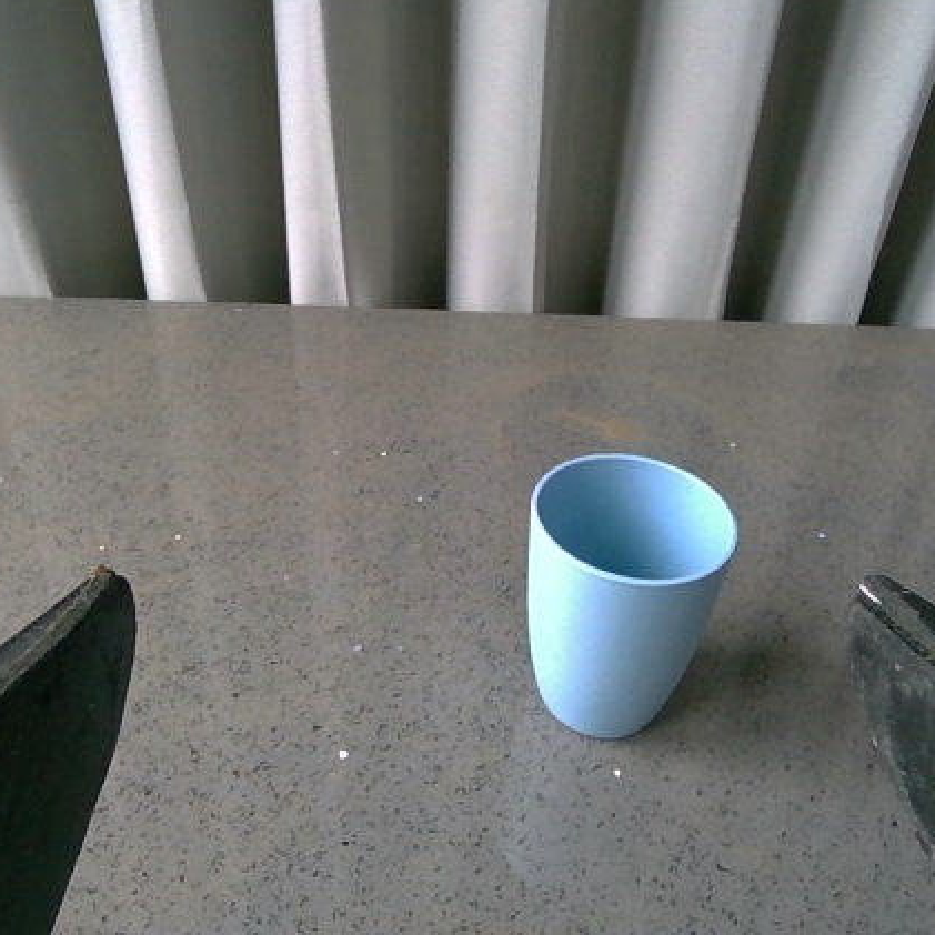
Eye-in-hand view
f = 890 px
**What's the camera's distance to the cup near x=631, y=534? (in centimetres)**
I'd estimate 38.2 cm.

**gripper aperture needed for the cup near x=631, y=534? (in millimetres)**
Around 69 mm, I'd say.

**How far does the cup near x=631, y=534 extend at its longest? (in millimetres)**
It's about 113 mm long.

